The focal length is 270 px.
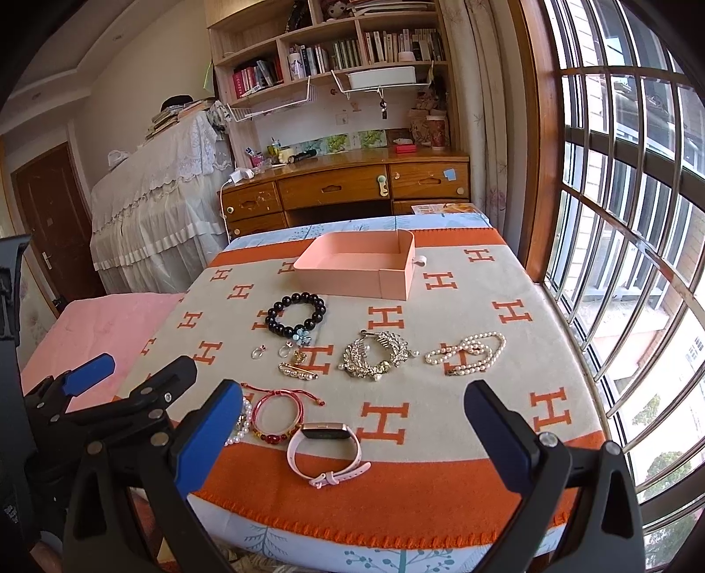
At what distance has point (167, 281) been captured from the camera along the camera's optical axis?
1394 millimetres

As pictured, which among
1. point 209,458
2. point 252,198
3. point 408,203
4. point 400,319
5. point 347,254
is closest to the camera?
point 209,458

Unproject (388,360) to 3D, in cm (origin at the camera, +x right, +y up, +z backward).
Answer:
(3.9, -6.3, -29.5)

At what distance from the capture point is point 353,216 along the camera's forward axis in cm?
123.4

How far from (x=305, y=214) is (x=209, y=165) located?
62.5 cm

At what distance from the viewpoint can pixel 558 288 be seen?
2.467ft

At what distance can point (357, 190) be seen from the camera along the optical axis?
106.6 cm

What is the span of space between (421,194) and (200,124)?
1.21 meters

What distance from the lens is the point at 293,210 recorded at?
1213 mm

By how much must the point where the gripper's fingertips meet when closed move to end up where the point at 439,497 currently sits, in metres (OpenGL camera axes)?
(0.068, -0.121, -0.041)

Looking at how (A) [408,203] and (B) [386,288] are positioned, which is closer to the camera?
(B) [386,288]

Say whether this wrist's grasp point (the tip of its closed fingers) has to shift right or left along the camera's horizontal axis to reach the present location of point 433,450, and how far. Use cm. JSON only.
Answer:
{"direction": "right", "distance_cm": 7.0}

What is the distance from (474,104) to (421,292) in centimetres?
88.4

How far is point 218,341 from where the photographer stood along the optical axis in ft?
1.21

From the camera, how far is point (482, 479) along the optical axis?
0.17 m

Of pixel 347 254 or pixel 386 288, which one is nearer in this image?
pixel 386 288

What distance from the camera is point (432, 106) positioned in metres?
1.09

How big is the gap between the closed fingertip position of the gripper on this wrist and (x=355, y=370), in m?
0.16

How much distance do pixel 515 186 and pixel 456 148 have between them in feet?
1.16

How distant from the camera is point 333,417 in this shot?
25.0cm

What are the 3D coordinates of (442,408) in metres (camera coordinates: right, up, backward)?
(0.086, -0.101, -0.237)

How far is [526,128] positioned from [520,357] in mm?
816

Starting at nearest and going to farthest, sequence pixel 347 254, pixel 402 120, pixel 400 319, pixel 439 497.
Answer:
pixel 439 497
pixel 400 319
pixel 347 254
pixel 402 120

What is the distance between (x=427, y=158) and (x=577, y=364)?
3.119 feet

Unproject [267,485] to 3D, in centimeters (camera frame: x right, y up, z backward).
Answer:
(-7.9, -16.6, -19.8)

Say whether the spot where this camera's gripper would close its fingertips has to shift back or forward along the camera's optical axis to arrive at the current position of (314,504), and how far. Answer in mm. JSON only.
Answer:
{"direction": "forward", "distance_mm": 52}

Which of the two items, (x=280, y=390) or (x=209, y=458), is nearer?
(x=209, y=458)
